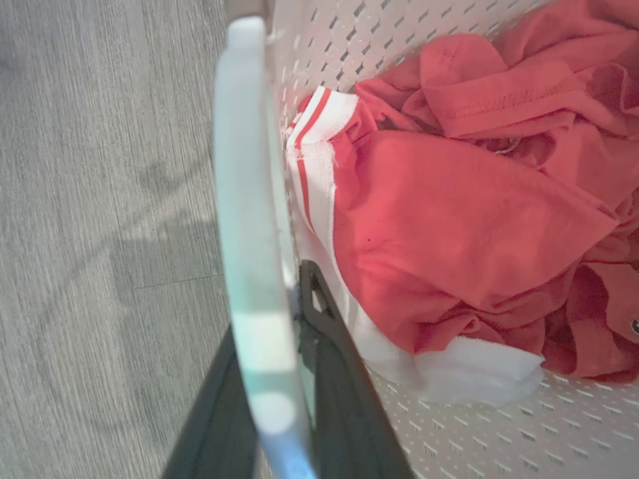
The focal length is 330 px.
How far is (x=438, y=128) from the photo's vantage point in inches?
7.12

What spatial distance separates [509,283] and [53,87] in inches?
11.98

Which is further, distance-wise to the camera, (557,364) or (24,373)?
(24,373)

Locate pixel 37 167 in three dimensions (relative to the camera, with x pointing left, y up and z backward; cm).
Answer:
(18.9, 4.8, -20.1)

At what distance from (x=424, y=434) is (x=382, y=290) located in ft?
0.24

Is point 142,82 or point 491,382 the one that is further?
point 142,82

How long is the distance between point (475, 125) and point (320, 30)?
9.4cm

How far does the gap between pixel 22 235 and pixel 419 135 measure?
0.26 meters

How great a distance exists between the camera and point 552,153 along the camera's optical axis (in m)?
0.17

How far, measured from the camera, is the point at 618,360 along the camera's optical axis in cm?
18.1

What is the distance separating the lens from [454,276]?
0.18 metres

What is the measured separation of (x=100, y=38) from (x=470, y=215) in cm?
25.5

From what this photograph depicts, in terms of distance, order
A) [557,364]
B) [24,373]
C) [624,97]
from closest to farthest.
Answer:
[624,97] < [557,364] < [24,373]

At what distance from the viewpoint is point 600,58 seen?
0.17m

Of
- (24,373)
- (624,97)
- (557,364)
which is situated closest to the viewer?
(624,97)

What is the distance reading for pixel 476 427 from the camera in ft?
0.57

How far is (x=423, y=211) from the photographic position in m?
0.17

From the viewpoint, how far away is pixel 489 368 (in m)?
0.18

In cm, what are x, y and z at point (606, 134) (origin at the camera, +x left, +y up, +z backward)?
(-15.7, 5.8, -18.1)

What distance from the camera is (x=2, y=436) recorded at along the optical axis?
0.22 m

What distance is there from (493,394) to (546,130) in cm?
14.2

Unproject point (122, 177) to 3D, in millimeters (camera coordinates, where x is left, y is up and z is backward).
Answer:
(133, 42, -210)

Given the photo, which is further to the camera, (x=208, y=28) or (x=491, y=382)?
(x=208, y=28)
